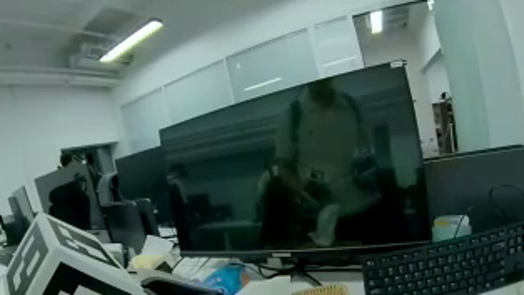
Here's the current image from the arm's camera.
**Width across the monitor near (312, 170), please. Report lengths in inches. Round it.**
15 inches, roughly.

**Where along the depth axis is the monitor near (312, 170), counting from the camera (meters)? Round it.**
I'd say 0.50 meters.

